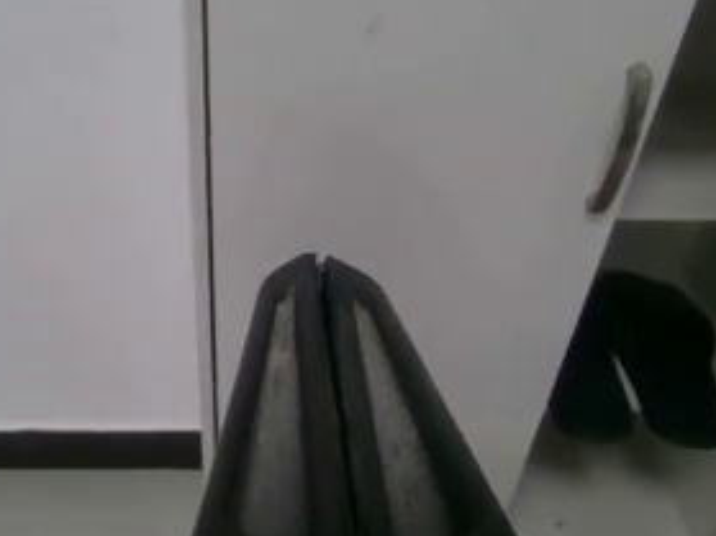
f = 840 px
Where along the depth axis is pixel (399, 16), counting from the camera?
Roughly 17.4 inches
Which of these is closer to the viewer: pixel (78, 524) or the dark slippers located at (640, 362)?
The dark slippers located at (640, 362)
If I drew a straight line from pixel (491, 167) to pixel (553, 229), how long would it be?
Roughly 2.7 inches
